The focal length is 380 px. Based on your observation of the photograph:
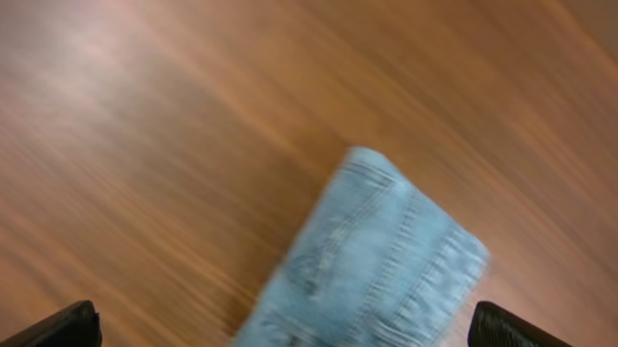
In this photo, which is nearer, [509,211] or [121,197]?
[121,197]

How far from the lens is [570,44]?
51.7cm

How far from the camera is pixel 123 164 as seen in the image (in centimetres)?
35.4

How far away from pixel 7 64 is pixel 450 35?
1.515 ft

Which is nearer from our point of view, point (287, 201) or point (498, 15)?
point (287, 201)

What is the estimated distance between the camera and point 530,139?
0.498 metres

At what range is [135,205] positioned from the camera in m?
0.357

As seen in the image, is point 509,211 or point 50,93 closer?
point 50,93

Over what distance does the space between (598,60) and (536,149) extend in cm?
15.7

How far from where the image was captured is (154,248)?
0.362 metres

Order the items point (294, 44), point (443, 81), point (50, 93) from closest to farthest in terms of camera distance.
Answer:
point (50, 93)
point (294, 44)
point (443, 81)

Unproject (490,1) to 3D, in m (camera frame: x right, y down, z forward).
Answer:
(0.220, -0.209, 0.482)

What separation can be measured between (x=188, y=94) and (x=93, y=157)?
0.353 ft

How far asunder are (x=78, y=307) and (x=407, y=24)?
1.472ft

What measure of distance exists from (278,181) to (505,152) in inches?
11.44

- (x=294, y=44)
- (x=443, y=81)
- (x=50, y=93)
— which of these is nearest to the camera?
(x=50, y=93)

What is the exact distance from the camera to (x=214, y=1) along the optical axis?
38.4cm

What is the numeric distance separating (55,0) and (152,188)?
0.634ft

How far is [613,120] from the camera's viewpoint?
539 mm

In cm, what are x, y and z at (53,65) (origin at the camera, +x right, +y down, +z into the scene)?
(-23.5, -10.0, 33.8)

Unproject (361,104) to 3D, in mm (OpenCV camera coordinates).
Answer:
(58, -77, 430)

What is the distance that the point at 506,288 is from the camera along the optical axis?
485mm

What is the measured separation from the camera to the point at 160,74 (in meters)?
0.366
